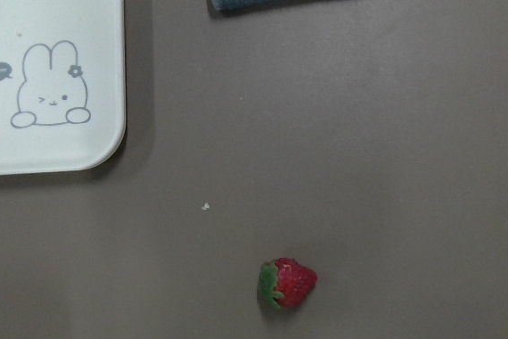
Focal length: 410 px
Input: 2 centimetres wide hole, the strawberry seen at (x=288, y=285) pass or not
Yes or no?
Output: No
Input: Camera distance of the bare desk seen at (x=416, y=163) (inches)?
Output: 11.0 inches
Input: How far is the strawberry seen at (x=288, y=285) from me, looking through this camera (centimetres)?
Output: 24.9 centimetres
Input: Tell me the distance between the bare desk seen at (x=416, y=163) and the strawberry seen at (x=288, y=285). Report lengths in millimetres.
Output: 120 millimetres
